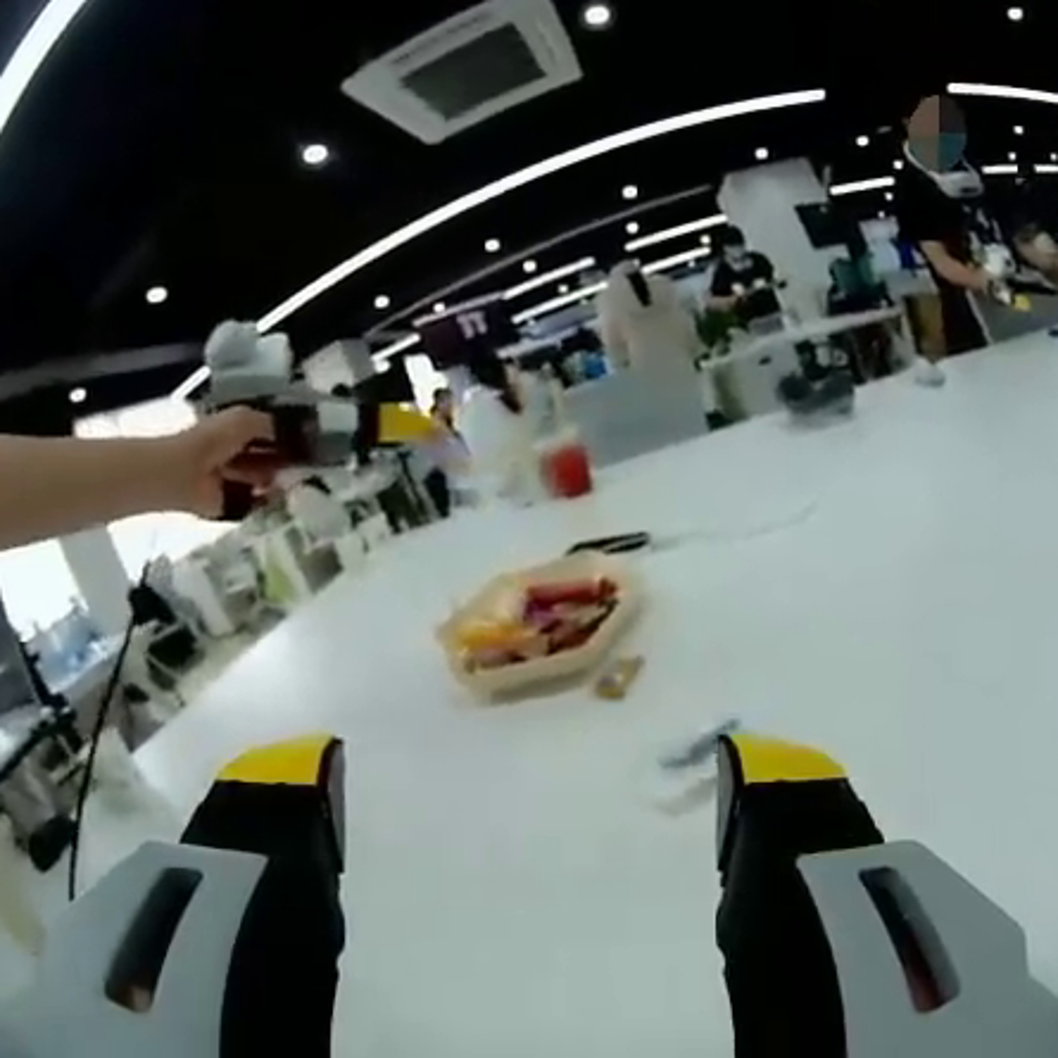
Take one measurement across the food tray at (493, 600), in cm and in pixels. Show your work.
Physical size ≈ 19.6 cm
Opposite edges: (444, 652), (642, 598)
Size in the image = √((642 − 444)² + (652 − 598)²) = 205 px
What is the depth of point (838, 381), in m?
0.733
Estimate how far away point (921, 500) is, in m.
0.402
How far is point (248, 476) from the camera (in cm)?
35.6
